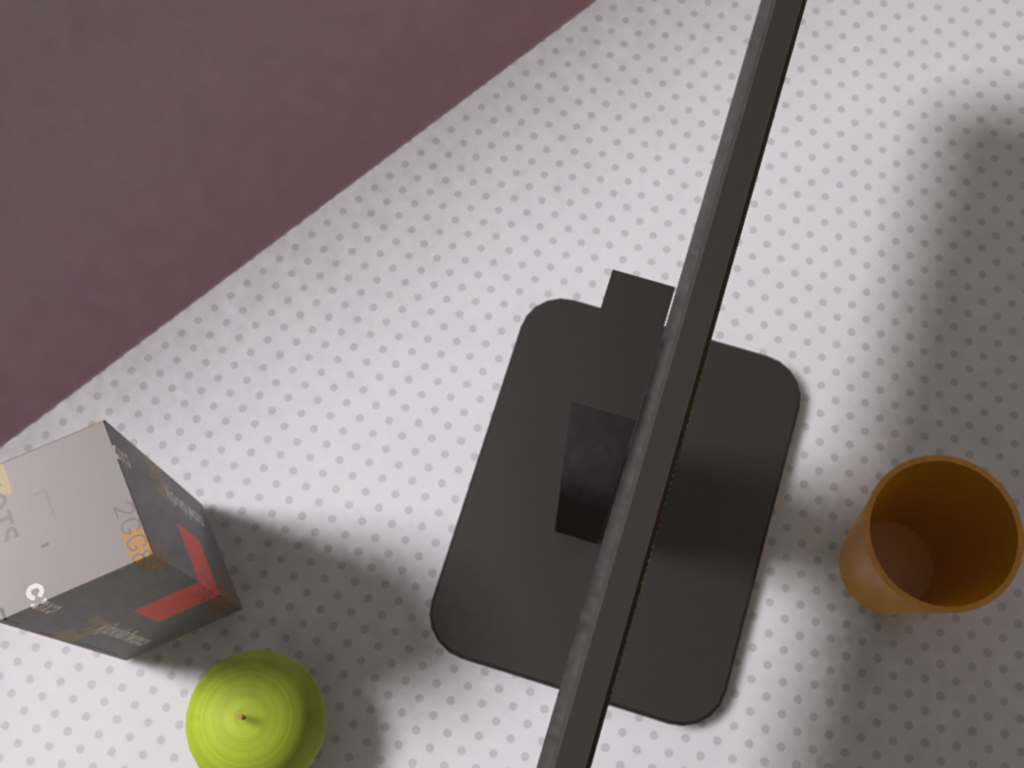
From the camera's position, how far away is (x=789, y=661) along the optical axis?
74.2 cm

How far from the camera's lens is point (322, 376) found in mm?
791

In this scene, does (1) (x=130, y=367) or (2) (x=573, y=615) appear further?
(1) (x=130, y=367)

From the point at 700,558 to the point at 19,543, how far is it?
0.364 m

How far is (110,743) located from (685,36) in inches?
21.62

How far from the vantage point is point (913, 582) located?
0.750m

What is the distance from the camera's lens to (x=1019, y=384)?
78.7cm

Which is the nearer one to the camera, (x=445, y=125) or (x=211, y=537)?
(x=211, y=537)

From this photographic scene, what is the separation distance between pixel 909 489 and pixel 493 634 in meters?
0.238

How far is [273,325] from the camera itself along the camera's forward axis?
80.1 cm

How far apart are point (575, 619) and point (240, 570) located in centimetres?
19.2

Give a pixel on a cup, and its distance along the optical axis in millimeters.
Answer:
[933, 540], 746 millimeters

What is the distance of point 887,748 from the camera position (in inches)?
28.68

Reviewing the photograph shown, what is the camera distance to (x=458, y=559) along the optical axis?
750mm

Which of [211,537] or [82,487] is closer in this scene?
[82,487]

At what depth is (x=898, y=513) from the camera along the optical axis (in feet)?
2.445

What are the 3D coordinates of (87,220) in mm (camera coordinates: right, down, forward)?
(-351, -135, 1101)

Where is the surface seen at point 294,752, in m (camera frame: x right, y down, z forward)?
(-0.110, 0.187, 0.677)
